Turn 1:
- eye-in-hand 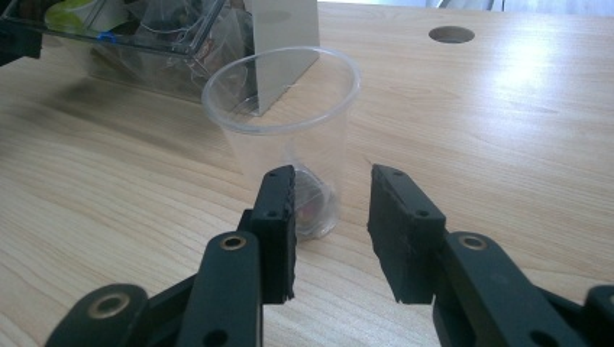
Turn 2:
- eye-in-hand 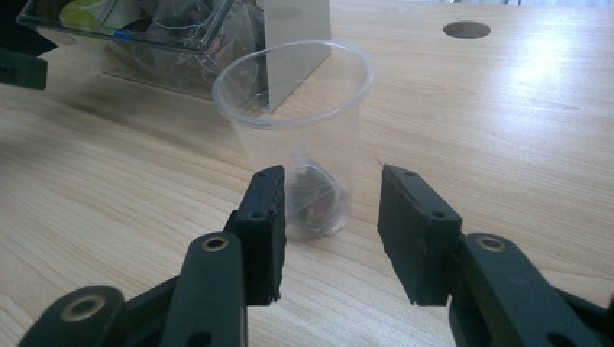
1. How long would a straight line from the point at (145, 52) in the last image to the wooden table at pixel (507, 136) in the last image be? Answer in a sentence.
The real-world distance between the point at (145, 52) in the last image and the wooden table at pixel (507, 136) in the last image is approximately 0.296 m.
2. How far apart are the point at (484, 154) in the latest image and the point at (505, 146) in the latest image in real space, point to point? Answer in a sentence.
The point at (505, 146) in the latest image lies at a distance from the point at (484, 154) in the latest image of about 0.018 m.
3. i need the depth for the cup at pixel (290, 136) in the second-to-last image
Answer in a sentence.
The range from the camera to the cup at pixel (290, 136) in the second-to-last image is 0.120 m.
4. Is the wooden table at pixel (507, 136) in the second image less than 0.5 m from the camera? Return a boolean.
True
